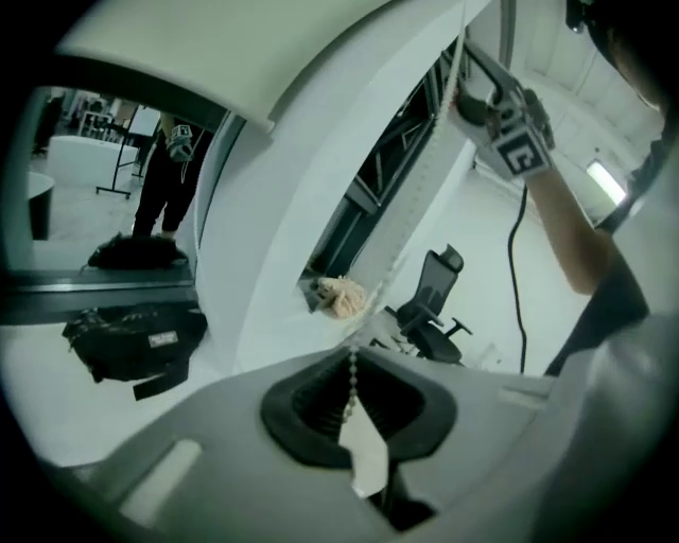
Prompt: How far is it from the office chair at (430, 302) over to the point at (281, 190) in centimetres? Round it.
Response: 134 cm

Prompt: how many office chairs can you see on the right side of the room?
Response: there's one office chair.

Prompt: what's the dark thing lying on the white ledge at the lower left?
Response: it's a black bag with a strap.

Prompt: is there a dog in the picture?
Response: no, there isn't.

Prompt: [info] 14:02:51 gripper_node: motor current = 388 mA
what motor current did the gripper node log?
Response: it logged a motor current of 388 mA.

